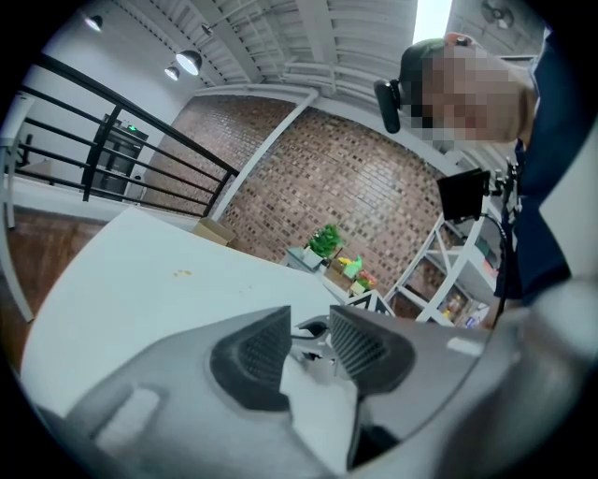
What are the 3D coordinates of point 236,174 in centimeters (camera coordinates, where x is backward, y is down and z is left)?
(-160.9, -78.4, 85.9)

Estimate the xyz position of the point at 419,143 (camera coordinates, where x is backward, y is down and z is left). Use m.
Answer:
(-1.171, -1.062, -1.313)

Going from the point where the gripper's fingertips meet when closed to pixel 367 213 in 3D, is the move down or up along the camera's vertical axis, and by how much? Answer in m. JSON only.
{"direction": "up", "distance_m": 0.271}

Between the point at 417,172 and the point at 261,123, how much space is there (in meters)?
2.177

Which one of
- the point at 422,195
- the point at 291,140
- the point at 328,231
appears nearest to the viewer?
the point at 328,231

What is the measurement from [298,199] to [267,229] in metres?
0.476

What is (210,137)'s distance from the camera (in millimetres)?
2043

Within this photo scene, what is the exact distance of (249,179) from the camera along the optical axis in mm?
1673

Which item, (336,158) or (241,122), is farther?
(241,122)

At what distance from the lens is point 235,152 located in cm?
180.4

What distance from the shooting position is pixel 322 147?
1.461 m

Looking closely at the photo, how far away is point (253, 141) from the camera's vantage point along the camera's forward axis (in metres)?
1.736

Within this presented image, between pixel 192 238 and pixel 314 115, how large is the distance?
2.050m

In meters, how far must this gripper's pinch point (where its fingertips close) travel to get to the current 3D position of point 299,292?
0.391

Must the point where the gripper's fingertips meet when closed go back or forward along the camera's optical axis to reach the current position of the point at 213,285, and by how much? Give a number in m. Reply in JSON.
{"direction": "forward", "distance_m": 0.138}

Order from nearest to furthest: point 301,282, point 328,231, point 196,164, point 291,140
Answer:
1. point 301,282
2. point 328,231
3. point 291,140
4. point 196,164

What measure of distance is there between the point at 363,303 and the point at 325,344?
84 mm

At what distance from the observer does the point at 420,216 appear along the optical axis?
1152 millimetres

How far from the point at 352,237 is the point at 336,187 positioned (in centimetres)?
53.2

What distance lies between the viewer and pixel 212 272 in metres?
0.276

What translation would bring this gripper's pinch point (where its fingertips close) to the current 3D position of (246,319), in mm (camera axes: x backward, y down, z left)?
(36, -3, 43)

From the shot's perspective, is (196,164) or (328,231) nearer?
(328,231)

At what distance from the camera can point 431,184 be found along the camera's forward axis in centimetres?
113.0

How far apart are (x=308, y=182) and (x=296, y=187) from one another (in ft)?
0.467

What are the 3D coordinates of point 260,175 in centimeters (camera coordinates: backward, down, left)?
(-163.7, -75.8, 55.2)

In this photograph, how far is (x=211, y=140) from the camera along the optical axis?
2022mm

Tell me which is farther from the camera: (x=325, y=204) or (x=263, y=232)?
(x=263, y=232)
